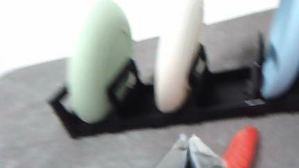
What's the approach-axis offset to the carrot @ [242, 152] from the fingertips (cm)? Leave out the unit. 18.4
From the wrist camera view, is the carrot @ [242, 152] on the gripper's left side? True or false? false
